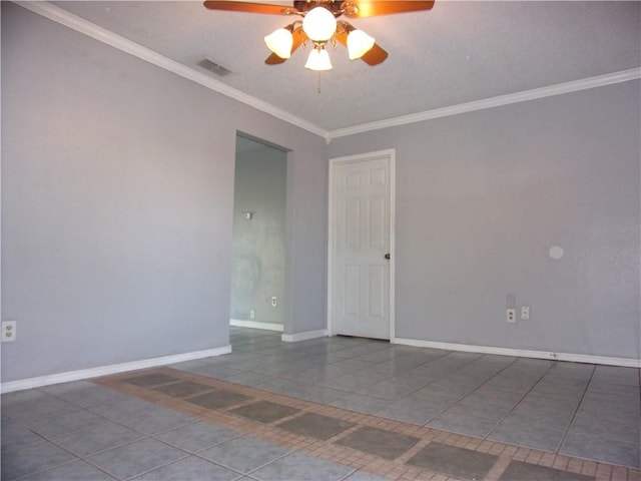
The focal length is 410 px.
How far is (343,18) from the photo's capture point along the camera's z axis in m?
2.76

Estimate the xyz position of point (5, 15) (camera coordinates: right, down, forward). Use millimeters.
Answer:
(-1997, -1426, 2586)

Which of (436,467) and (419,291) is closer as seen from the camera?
(436,467)

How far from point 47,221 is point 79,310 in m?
0.64

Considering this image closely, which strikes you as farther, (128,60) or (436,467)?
(128,60)

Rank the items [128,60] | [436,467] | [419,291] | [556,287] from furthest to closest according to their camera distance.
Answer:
[419,291], [556,287], [128,60], [436,467]

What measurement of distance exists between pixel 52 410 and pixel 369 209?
12.1 feet

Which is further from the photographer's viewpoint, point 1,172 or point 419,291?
point 419,291

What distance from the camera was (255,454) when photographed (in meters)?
1.75

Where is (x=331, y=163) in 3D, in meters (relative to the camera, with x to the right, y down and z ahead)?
(0.14, -1.00, 5.30)

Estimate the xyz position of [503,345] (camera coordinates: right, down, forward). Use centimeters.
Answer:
(180, 103, 401)

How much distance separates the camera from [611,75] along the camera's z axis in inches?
142

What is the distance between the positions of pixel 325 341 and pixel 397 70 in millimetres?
2955

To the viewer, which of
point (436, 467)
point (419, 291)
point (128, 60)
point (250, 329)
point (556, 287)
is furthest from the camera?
point (250, 329)

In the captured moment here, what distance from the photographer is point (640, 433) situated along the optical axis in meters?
2.03

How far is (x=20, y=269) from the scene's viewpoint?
259 centimetres

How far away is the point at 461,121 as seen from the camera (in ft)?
14.4

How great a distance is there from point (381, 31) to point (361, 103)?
1.37 meters

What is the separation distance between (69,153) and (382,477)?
2.82 metres

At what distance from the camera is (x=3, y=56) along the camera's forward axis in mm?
2572

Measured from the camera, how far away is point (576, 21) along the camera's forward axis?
2.82 meters

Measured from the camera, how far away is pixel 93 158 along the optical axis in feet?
9.77

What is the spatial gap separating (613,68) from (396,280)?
2.80 meters
